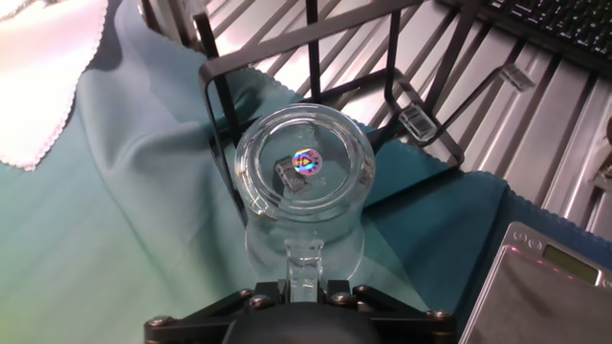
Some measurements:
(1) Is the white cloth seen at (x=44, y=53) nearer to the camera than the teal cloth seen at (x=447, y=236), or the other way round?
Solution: The teal cloth.
